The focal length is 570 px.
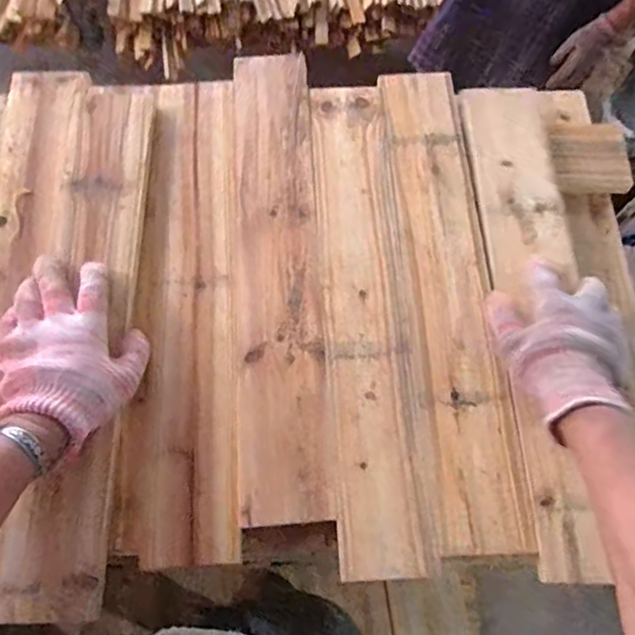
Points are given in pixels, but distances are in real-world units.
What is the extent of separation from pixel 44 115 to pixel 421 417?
51.8cm

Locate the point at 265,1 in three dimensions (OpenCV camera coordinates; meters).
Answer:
(-0.190, -1.162, 2.108)

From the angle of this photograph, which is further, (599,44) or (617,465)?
(599,44)

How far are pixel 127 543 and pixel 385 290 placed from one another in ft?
1.052

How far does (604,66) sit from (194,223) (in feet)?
4.084

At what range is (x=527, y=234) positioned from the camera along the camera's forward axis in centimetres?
58.3

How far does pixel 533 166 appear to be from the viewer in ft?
2.018

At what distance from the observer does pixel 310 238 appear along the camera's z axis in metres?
0.583

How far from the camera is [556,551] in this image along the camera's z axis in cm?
46.8

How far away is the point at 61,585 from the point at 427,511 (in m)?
0.296

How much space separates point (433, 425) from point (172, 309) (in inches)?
10.50

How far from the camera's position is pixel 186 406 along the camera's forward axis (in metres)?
0.514

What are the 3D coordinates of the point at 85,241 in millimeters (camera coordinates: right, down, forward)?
(-228, -75, 562)

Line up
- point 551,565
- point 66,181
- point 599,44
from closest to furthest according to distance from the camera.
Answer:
point 551,565
point 66,181
point 599,44

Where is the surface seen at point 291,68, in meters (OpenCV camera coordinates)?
(-0.030, -0.292, 0.671)

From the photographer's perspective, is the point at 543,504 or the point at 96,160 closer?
the point at 543,504

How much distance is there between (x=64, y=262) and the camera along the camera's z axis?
54.4 cm

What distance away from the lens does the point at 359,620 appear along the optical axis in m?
1.267

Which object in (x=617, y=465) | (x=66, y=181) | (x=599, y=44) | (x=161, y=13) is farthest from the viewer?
(x=161, y=13)

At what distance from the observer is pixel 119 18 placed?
213.6cm

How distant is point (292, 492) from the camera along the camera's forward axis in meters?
0.488

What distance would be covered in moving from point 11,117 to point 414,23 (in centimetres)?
191.7

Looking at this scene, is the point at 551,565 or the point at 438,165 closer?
the point at 551,565
